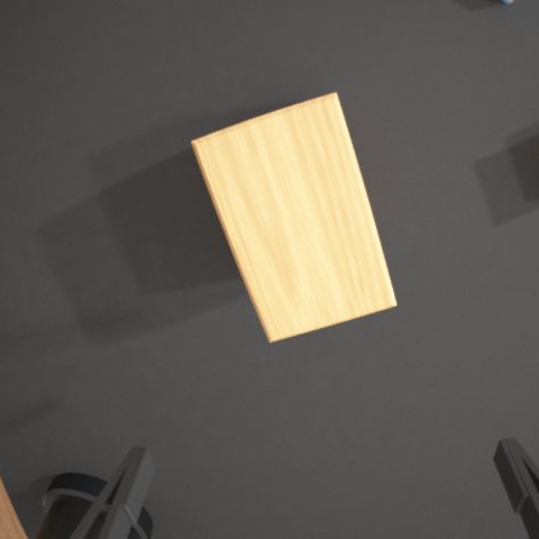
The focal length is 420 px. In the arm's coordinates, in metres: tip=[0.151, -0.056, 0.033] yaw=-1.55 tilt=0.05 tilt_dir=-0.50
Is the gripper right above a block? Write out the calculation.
Block: at (297, 217)
Where the gripper would land: (313, 270)
Offset right in the image ≈ -0.005 m
Offset up in the image ≈ 0.042 m
Image right, in the arm's axes = (cos(yaw), sin(yaw)) = (cos(-1.55), sin(-1.55)) = (0.021, -1.000)
Image up, in the arm's axes = (-sin(yaw), cos(yaw)) = (1.000, 0.021)
Move = offset right * image right + offset up * image up = -0.005 * (0.021, -1.000) + 0.042 * (1.000, 0.021) = (0.042, 0.006) m
Goal = tip + move = (0.151, -0.056) + (0.042, 0.006) = (0.193, -0.050) m
Length of the move = sqrt(0.042^2 + 0.006^2) = 0.042 m
Lined up (within 0.02 m)? 0.042 >= 0.02, so no
